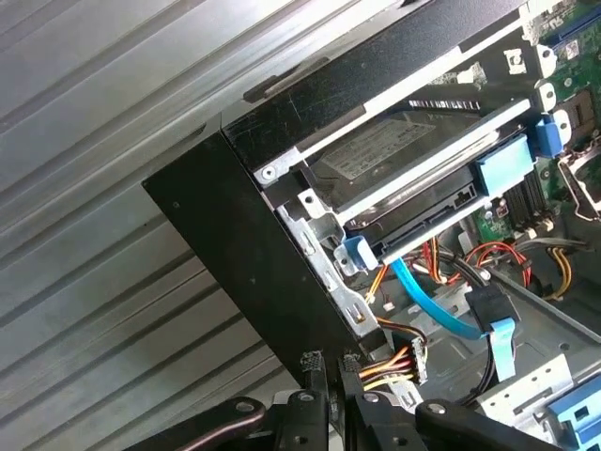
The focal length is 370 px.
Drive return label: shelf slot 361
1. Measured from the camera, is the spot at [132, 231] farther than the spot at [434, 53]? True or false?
True
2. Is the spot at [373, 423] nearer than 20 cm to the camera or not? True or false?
True
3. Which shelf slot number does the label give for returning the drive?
Slot 361
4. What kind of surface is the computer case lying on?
The case is lying on a ridged, silver-grey metallic surface.
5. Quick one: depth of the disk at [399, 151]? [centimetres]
22.1 cm
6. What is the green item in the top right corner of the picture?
It is a green circuit board.
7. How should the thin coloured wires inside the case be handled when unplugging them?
Grip the connector rather than the wires, and pull it out gently with the power off.
